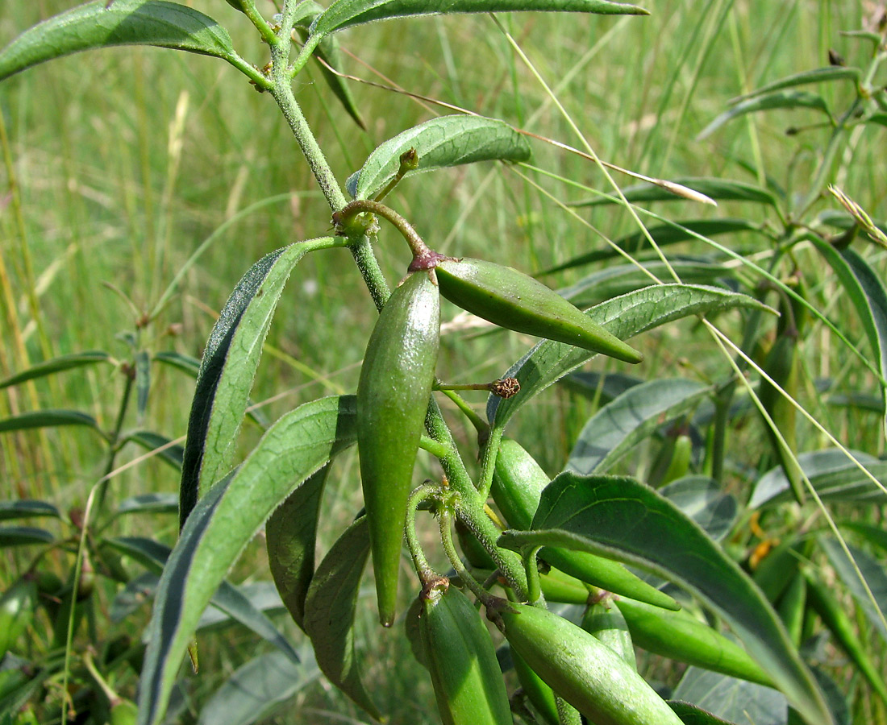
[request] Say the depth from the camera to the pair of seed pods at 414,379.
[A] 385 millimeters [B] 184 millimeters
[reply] [B]
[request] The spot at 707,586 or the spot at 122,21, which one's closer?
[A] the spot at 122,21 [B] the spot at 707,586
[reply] [B]
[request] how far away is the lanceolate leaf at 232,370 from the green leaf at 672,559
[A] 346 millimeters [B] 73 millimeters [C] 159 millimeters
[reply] [B]
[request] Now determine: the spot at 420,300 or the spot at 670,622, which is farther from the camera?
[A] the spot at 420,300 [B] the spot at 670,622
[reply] [B]
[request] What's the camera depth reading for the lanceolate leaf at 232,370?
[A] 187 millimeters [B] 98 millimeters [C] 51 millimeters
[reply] [A]
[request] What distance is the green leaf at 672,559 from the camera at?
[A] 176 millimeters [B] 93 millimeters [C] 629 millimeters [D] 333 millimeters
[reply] [A]
